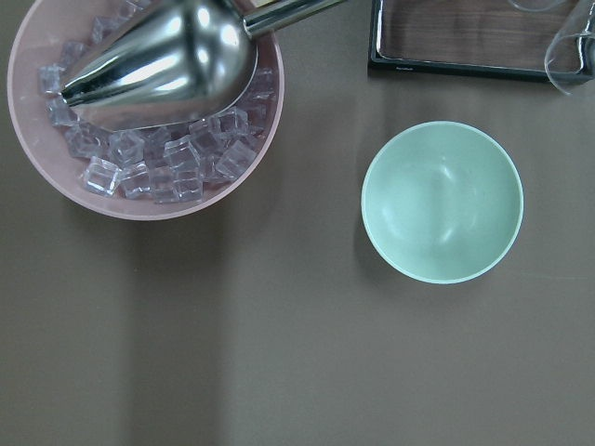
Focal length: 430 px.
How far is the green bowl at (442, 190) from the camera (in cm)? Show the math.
Real span ≈ 13.6 cm
Edge pixels: (442, 122), (442, 282)
Span in pixels = 282 - 122 = 160 px
Distance = focal length × real span / span in pixels = 430 × 13.6 / 160 = 36.5 cm
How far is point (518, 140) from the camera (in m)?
0.417
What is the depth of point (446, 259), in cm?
38.8
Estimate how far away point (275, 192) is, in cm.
41.0
